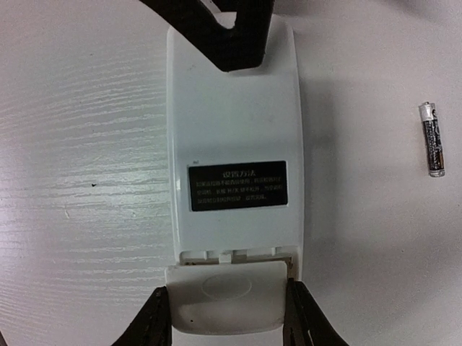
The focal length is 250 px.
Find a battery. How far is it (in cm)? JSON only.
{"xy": [427, 109], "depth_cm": 10.4}
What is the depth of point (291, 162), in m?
0.092
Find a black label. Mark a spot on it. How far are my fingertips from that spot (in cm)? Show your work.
Where the fingertips would meet: pixel (224, 299), depth ≈ 9.3 cm
Black label: pixel (241, 185), depth ≈ 9.2 cm
Forward = object depth - fingertip depth = 9.2 - 9.3 = -0.1 cm
Right of the fingertips ≈ 0.6 cm
Down from the fingertips ≈ -4.8 cm
Total distance = √(forward² + right² + down²) = √((-0.1)² + 0.6² + (-4.8)²) = 4.8 cm
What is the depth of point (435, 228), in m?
0.116
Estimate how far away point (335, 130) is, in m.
0.111
